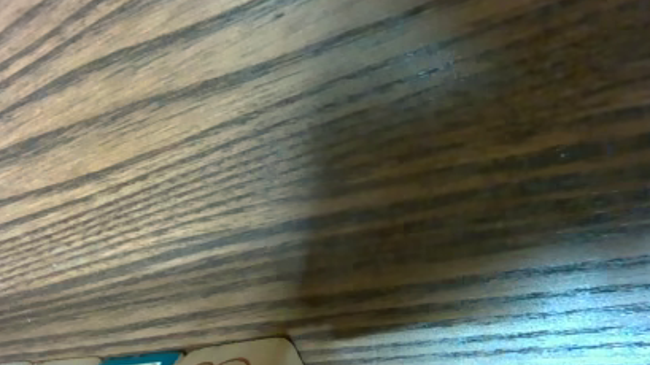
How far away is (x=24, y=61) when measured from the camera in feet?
0.338

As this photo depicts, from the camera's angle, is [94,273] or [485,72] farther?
[94,273]

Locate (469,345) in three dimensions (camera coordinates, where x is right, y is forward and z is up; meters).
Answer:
(0.026, 0.094, -0.030)

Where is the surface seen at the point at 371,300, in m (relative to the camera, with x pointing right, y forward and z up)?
(0.009, 0.098, -0.023)

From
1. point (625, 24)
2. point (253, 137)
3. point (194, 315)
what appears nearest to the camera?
point (625, 24)

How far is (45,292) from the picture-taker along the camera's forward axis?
0.426ft

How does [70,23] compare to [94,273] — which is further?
[94,273]

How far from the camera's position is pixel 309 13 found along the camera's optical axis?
0.082 meters

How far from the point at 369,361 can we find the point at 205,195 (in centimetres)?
4.7

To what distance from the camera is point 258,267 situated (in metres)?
0.103

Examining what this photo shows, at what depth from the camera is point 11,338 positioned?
0.143 meters

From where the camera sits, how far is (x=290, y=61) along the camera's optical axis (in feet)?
0.281

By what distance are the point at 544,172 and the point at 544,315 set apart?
26 mm

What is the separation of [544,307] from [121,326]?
0.317 feet

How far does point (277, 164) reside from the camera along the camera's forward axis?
9.3cm

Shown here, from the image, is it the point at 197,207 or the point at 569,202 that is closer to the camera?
the point at 569,202

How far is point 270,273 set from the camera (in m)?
0.103

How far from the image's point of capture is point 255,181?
9.6 cm

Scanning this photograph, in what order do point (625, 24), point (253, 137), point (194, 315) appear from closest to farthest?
point (625, 24) → point (253, 137) → point (194, 315)

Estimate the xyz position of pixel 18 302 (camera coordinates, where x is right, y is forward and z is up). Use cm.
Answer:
(-8.4, 13.5, -3.3)

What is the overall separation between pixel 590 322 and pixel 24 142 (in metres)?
0.118

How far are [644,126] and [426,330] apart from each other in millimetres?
49
